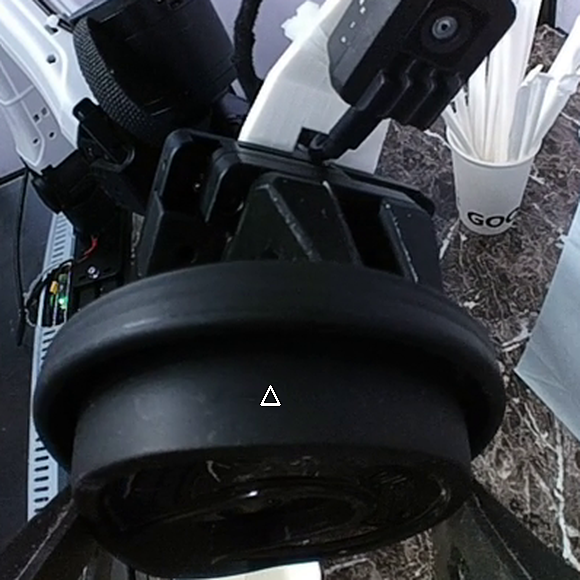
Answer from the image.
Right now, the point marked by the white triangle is 0.05 meters from the gripper tips.
